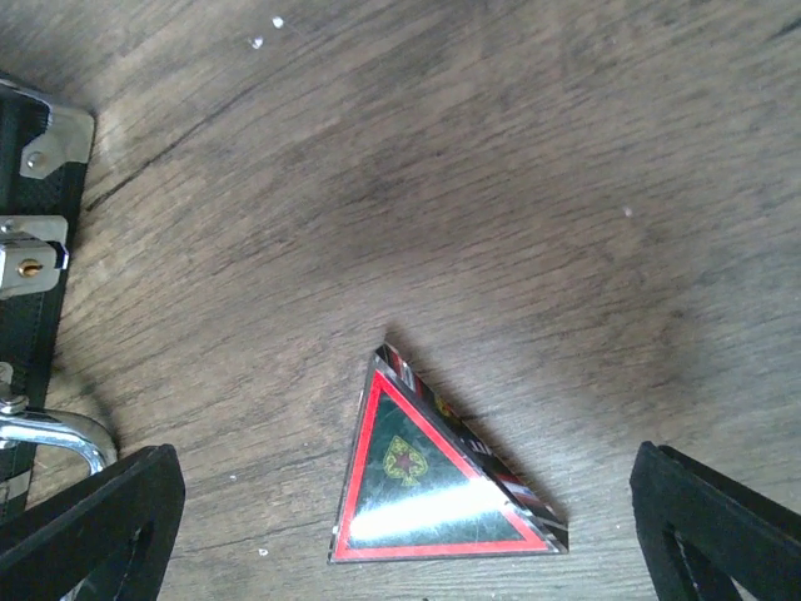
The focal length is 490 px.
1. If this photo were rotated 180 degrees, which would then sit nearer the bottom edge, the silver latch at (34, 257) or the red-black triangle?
the silver latch
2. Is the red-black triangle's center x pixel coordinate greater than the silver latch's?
yes
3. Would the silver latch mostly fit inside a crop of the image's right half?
no
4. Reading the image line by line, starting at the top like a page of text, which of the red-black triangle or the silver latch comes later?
the red-black triangle
